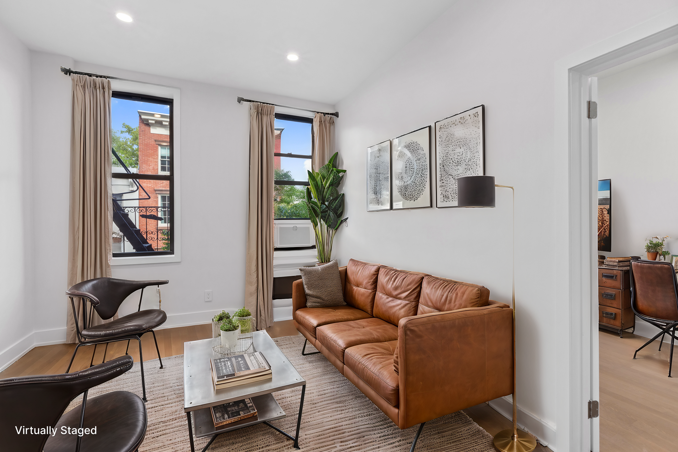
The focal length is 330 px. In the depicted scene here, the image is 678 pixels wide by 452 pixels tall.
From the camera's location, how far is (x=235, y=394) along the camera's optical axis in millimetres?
1724

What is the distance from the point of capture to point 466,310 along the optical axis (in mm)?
1898

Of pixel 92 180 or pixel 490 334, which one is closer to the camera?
pixel 490 334

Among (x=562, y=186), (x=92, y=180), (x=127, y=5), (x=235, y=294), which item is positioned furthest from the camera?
(x=235, y=294)

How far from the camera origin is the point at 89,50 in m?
3.27

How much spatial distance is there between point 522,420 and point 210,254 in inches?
138

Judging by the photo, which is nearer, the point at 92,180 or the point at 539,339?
the point at 539,339

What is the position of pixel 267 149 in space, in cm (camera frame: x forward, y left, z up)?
(423, 91, 98)

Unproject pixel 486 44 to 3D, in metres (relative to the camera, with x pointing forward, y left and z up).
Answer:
(2.30, -1.03, 1.27)

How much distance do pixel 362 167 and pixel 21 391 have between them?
11.3ft

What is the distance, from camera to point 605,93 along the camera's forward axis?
3.90m

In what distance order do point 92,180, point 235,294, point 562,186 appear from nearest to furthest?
point 562,186, point 92,180, point 235,294

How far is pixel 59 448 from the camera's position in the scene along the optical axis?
47.0 inches

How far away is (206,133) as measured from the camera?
405 centimetres

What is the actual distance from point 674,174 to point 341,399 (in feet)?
12.9

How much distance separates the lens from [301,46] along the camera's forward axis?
3.20 metres

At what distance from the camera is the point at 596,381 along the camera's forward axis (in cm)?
181

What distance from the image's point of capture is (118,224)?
12.6 feet

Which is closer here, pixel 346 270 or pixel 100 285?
pixel 100 285

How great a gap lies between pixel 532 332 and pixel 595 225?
0.72m

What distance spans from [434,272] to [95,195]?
11.6 feet

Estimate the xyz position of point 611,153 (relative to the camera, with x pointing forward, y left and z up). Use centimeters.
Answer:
(390, -323, 86)

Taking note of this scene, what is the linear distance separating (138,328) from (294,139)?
3152mm
